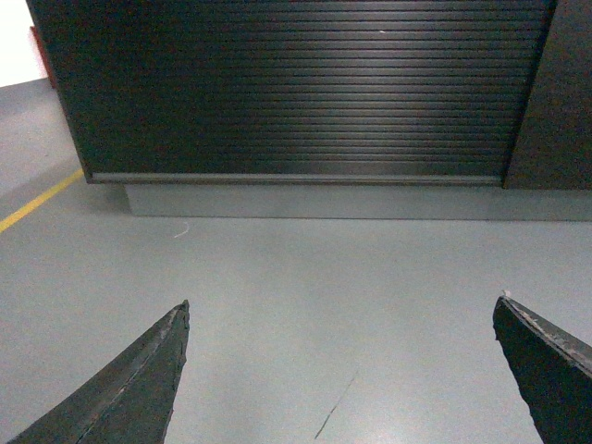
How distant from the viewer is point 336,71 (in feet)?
3.318

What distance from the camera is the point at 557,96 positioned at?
3.287ft

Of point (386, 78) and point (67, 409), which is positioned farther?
point (386, 78)

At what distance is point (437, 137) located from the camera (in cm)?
109.3

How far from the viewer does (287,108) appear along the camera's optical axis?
41.85 inches

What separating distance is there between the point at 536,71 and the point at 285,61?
0.673m

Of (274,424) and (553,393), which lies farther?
(274,424)

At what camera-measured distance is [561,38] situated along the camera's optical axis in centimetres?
93.7

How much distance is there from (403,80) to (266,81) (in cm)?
37.8

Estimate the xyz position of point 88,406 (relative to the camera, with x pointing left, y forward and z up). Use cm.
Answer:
(3.9, 6.6, -3.2)

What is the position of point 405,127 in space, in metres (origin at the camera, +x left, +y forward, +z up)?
(-0.299, 1.081, 0.300)

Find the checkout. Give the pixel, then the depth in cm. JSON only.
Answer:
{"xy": [297, 93], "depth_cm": 104.2}

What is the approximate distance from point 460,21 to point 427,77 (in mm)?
147

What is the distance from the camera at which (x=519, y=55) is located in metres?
0.979

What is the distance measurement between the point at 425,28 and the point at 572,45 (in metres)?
0.369

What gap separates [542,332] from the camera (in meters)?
0.082

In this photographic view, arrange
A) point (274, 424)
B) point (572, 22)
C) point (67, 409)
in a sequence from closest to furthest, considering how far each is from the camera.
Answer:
point (67, 409), point (274, 424), point (572, 22)

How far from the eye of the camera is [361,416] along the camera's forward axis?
0.683 metres
